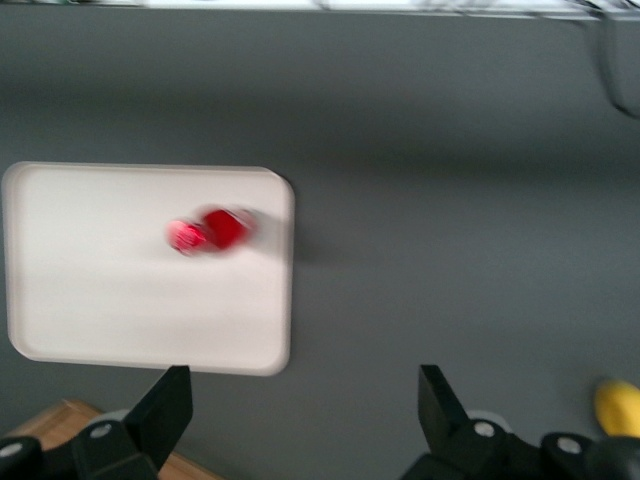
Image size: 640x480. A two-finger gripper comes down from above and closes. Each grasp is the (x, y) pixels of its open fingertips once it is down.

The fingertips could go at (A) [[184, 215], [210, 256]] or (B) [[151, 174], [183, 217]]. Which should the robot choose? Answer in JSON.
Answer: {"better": "A", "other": "misses"}

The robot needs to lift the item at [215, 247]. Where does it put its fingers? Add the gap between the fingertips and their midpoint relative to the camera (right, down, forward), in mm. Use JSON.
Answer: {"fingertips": [[190, 209], [221, 253]], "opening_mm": 62, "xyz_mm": [-136, -10, 444]}

